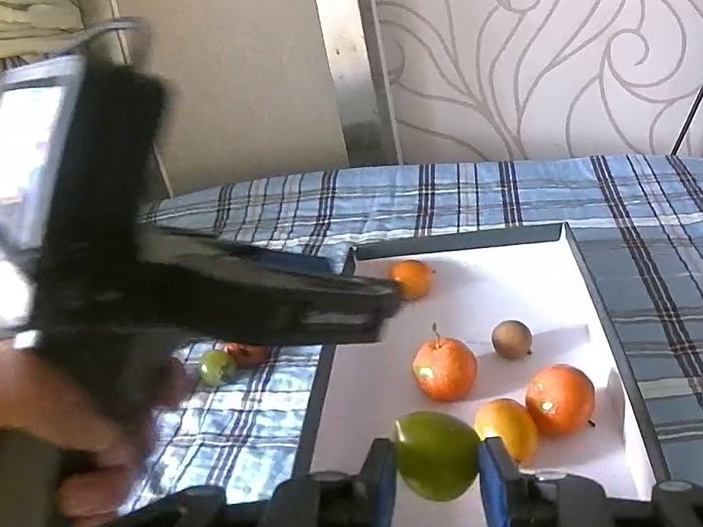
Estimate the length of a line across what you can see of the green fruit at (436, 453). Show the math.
Actual span ≈ 2.3 cm
Endpoints: (436, 413), (436, 501)
Span in pixels = 501 - 413 = 88 px
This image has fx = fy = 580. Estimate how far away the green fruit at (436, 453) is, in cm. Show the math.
Depth = focal length * actual span / span in pixels = 580 * 2.3 / 88 = 15.2 cm
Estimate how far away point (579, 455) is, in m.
0.305
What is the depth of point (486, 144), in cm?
76.6
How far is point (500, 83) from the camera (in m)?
0.712
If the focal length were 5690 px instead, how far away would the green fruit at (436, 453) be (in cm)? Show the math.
Depth = focal length * actual span / span in pixels = 5690 * 2.3 / 88 = 148.7 cm
